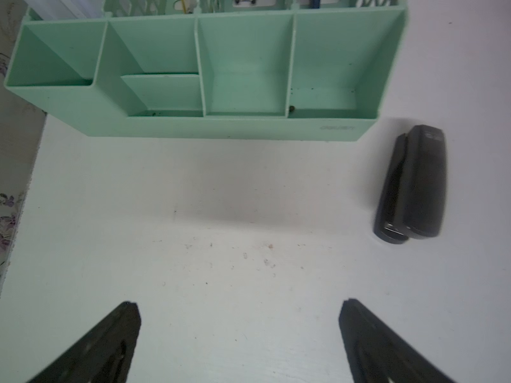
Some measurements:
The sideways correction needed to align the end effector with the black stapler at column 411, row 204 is 14 centimeters right.
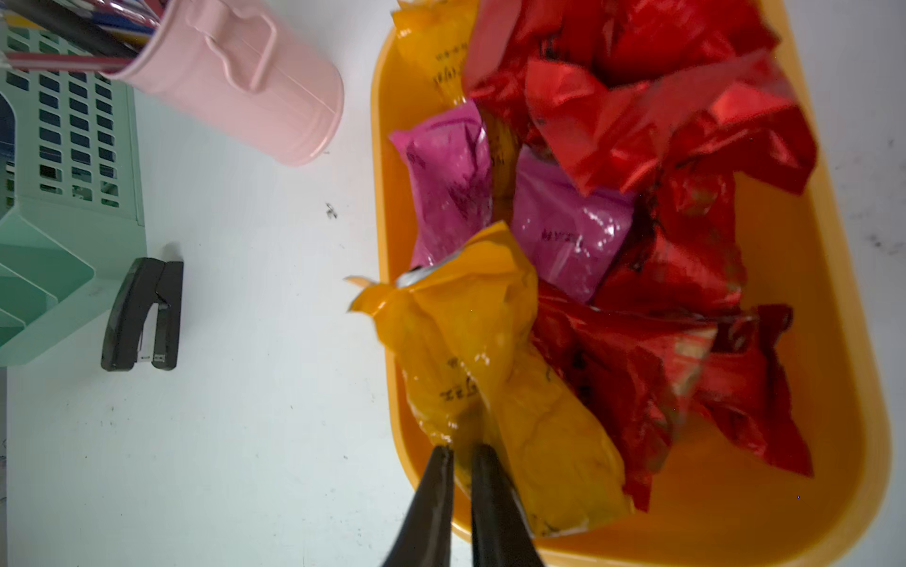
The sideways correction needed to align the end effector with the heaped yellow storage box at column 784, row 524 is 11 centimeters right.
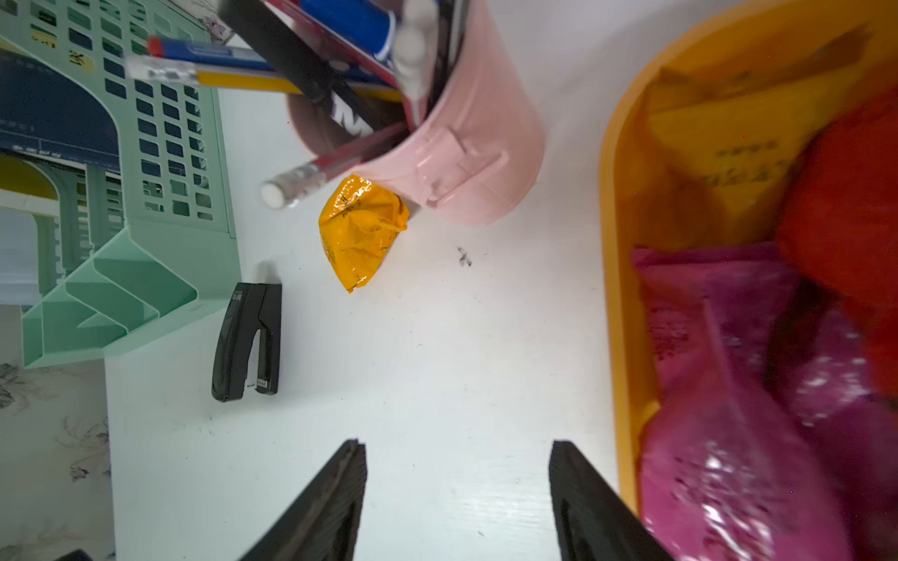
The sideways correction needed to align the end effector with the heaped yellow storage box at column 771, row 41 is 11 centimeters right.
